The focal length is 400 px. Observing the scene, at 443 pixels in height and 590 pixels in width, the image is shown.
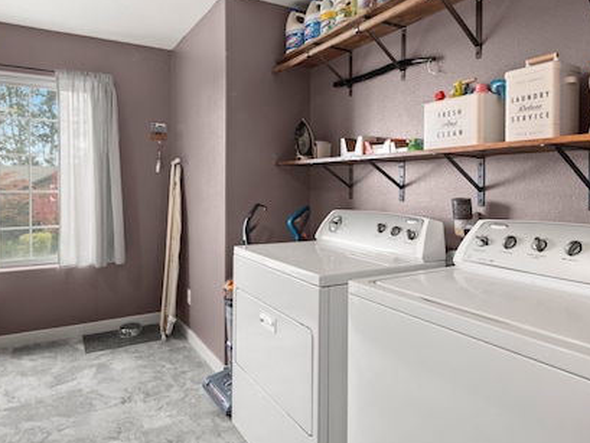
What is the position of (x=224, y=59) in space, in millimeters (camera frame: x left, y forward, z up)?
(447, 2431, 1012)

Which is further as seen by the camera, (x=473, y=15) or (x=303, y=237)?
(x=303, y=237)

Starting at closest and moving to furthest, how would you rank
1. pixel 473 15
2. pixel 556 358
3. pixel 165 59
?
pixel 556 358 < pixel 473 15 < pixel 165 59

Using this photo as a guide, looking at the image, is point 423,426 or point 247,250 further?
point 247,250

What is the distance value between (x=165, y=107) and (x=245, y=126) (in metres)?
1.32

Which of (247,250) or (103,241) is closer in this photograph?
(247,250)

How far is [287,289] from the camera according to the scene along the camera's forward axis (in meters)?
1.58

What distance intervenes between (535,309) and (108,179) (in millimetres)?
3020

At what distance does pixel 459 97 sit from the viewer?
1578mm

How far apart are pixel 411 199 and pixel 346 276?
809 millimetres

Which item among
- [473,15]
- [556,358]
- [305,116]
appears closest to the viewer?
[556,358]

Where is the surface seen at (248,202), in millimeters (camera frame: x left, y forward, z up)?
(306, 2580, 127)

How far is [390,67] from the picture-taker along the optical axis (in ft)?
6.87

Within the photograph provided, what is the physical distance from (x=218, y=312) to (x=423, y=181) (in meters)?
1.53

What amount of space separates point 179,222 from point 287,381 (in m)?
1.96

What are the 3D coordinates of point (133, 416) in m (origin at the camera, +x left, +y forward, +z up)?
(0.88, 2.18, -1.04)

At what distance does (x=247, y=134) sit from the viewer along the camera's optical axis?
8.28 feet

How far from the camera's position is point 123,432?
2039mm

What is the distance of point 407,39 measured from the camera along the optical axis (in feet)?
6.71

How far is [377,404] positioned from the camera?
1203 mm

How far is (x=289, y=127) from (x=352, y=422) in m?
1.87

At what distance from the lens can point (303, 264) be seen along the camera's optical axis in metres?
1.59

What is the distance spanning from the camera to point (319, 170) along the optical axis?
2692mm
